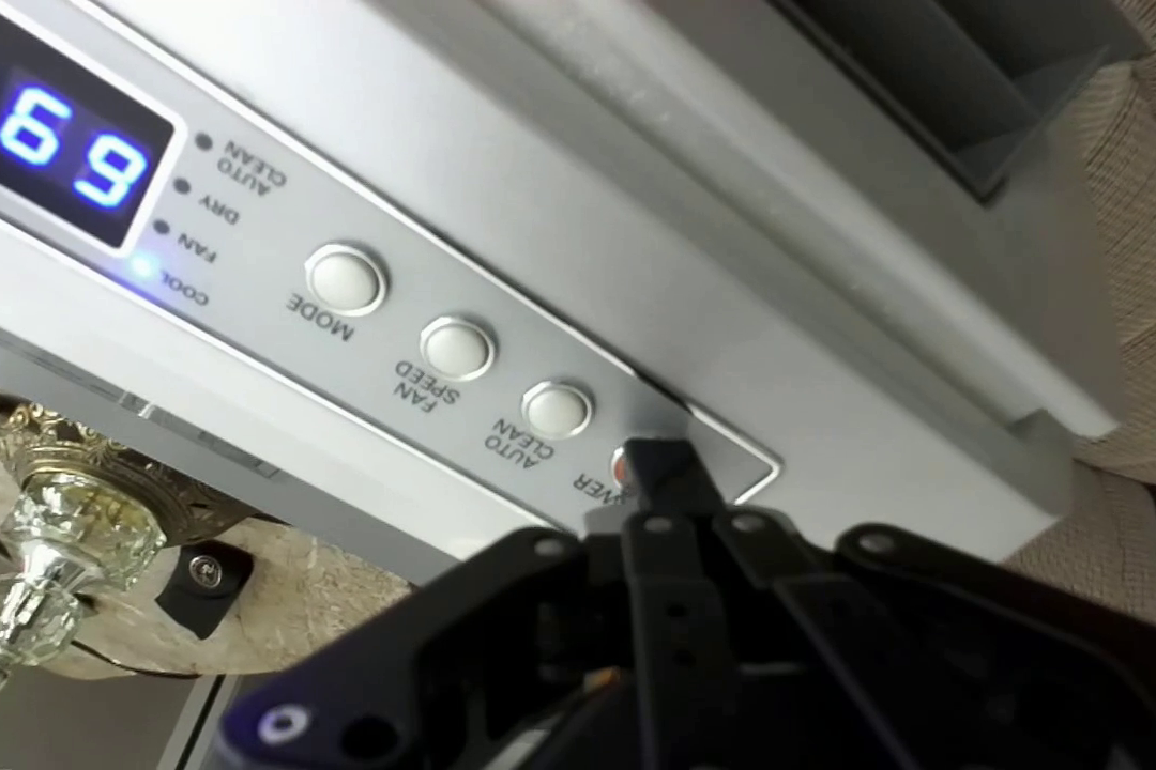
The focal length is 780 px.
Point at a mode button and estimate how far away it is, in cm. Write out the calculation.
Location: (346, 279)
Edges: (316, 250), (375, 309)
Size in pixels = sqrt((375 - 316)^2 + (309 - 250)^2) = 83 px
Physical size ≈ 1.6 cm
Distance = focal length * physical size / size in pixels = 780 * 1.6 / 83 = 15.0 cm
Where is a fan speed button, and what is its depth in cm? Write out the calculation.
Location: (456, 351)
Edges: (420, 349), (495, 349)
Size in pixels = 495 - 420 = 75 px
Physical size ≈ 1.6 cm
Distance = focal length * physical size / size in pixels = 780 * 1.6 / 75 = 16.6 cm
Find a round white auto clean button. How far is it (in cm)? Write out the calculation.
Location: (557, 410)
Edges: (521, 411), (592, 411)
Size in pixels = 592 - 521 = 71 px
Physical size ≈ 1.6 cm
Distance = focal length * physical size / size in pixels = 780 * 1.6 / 71 = 17.6 cm
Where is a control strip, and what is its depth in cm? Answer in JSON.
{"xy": [260, 256], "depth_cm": 15.6}
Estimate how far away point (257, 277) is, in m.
0.158
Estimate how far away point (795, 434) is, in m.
0.177
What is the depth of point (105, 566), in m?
0.595
